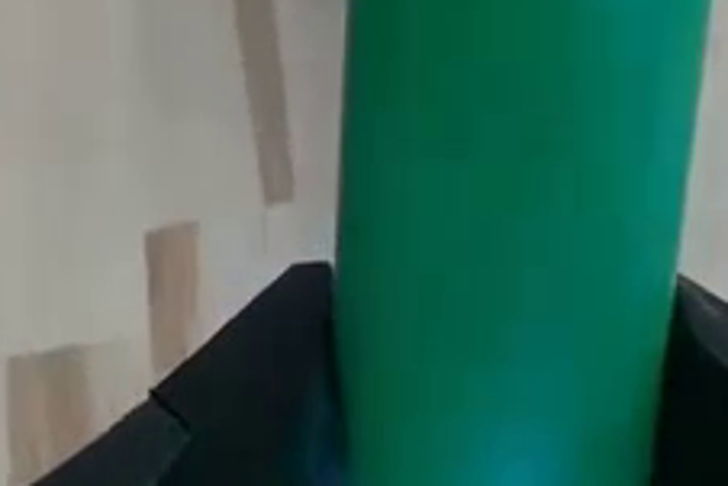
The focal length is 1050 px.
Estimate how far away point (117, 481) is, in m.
0.063
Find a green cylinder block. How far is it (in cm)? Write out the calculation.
Pixel: (513, 159)
Edge pixels: (342, 172), (683, 200)
Size in the image = √((683 − 342)² + (200 − 172)²) = 342 px
Real size ≈ 2.9 cm
Depth = focal length × real size ÷ size in the image = 1050 × 2.9 ÷ 342 = 8.9 cm
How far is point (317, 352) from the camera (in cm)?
8.7
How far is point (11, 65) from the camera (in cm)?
31.7
